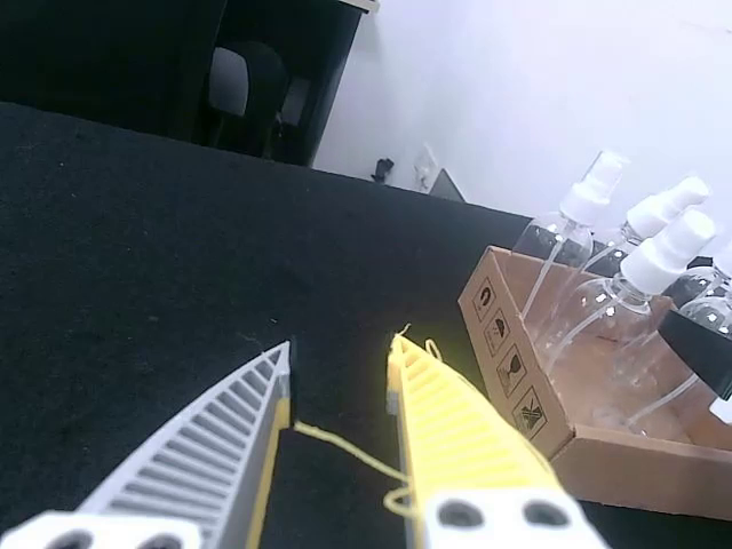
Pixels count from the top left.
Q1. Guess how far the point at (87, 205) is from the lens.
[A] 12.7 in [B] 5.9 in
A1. [A]

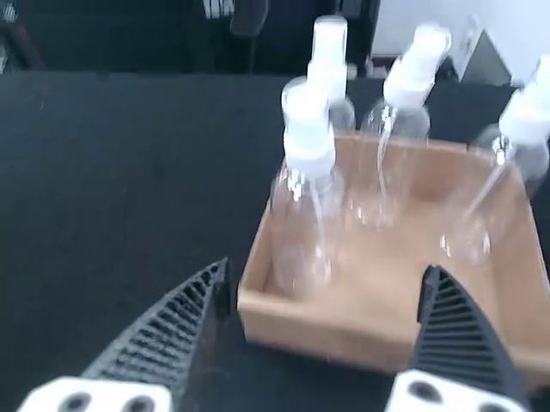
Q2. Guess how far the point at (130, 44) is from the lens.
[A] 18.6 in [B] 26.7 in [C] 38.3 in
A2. [B]

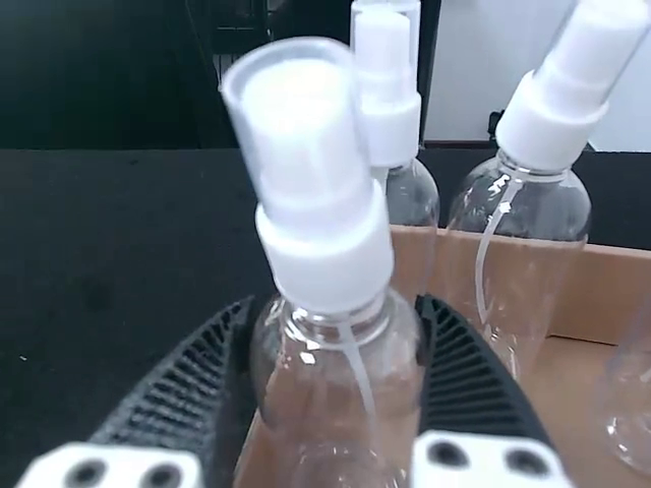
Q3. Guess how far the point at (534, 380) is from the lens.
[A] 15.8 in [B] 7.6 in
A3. [B]

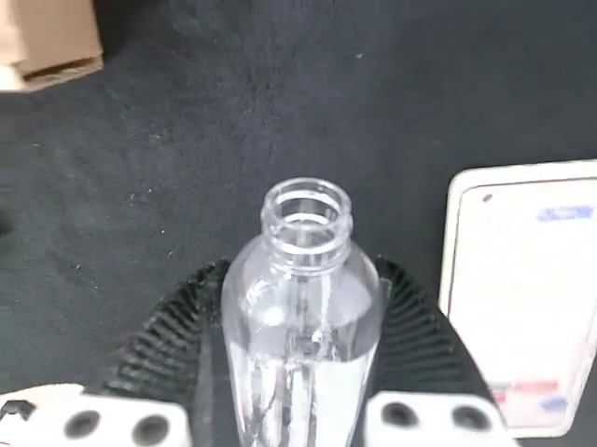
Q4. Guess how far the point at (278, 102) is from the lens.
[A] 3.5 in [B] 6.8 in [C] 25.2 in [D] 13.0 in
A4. [B]

